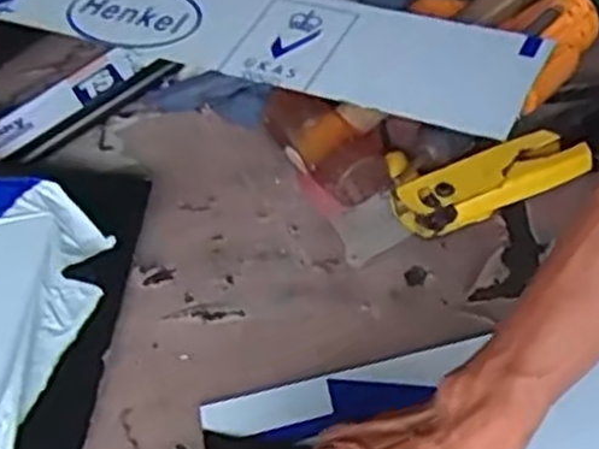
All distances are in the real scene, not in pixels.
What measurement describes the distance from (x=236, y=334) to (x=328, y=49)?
0.684 feet

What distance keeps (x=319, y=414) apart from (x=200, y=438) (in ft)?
0.231

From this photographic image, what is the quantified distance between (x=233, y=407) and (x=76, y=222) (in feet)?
0.586

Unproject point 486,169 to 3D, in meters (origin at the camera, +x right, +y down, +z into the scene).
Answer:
(0.126, -0.037, 0.584)

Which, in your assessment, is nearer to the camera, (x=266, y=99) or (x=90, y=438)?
(x=90, y=438)

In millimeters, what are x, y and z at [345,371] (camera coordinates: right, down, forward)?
(28, 88, 534)

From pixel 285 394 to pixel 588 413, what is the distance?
175 mm

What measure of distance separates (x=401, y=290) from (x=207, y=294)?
127mm

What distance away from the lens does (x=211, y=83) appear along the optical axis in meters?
0.644

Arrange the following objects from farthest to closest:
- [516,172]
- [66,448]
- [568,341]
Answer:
[516,172] > [66,448] > [568,341]

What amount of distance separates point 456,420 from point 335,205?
0.780ft

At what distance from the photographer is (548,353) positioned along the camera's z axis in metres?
0.383

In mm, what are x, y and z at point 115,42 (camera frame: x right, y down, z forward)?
(-141, -141, 693)

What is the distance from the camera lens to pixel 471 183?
1.903ft

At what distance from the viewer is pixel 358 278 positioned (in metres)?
0.579

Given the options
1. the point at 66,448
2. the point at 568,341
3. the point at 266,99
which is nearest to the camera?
the point at 568,341

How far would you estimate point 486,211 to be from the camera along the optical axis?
584mm

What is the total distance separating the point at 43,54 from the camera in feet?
2.457

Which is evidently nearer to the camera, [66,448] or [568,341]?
[568,341]

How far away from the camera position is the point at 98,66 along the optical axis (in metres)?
0.700

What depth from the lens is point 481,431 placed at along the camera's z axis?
0.396m

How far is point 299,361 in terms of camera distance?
54.3cm

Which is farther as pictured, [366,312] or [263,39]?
[263,39]
